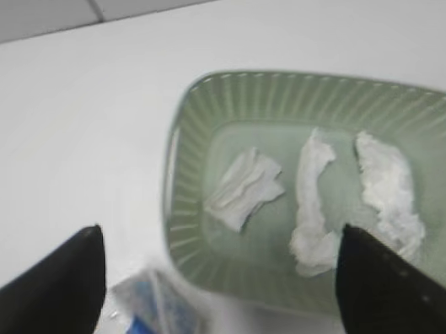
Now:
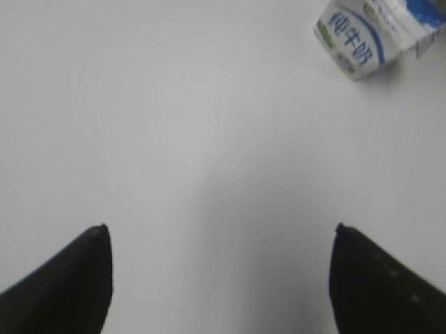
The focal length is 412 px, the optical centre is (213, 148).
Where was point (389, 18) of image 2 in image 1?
out of view
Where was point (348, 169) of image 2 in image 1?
out of view
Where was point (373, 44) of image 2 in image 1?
out of view
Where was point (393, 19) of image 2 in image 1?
out of view
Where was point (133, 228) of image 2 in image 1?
out of view
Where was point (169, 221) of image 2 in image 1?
out of view
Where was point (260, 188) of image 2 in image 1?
out of view
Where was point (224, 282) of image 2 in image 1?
out of view
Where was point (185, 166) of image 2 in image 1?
out of view
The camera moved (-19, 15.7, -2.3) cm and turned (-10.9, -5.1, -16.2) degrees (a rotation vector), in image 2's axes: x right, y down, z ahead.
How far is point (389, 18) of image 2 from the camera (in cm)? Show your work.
Same point in image 1: out of view, so can't triangulate
Depth by eye ≈ 26.8 cm
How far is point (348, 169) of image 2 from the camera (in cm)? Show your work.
Same point in image 1: out of view, so can't triangulate
Depth by eye ≈ 36.6 cm
